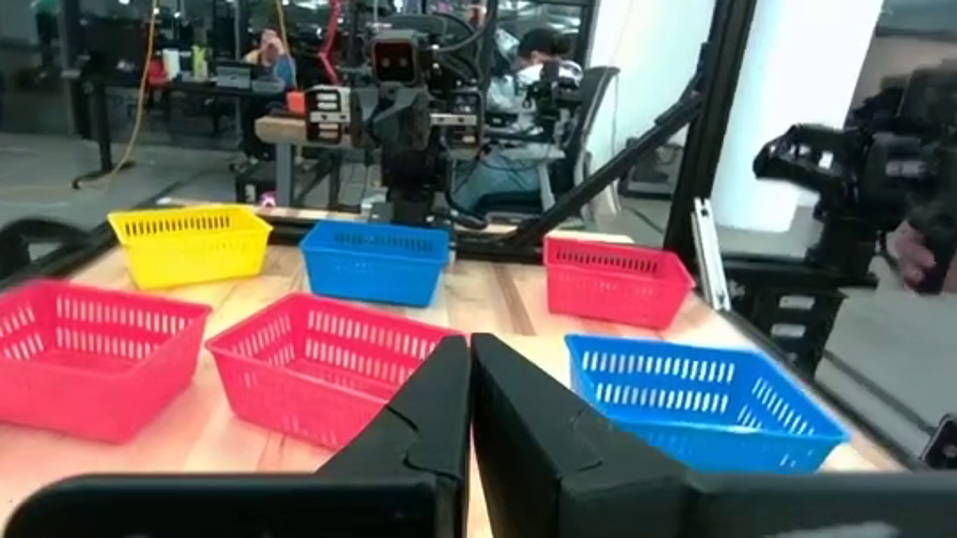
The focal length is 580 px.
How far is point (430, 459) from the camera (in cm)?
6.1
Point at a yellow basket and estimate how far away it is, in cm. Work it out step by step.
Location: (193, 245)
Edges: (126, 250), (266, 240)
Apparent size = sqrt((266 - 126)^2 + (250 - 240)^2) = 140 px
Physical size ≈ 14.2 cm
Distance from the camera = focal length * physical size / apparent size = 580 * 14.2 / 140 = 58.8 cm
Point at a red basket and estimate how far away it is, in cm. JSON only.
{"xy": [96, 376], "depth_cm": 34.2}
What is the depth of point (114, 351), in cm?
45.4
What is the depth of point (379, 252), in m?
0.691
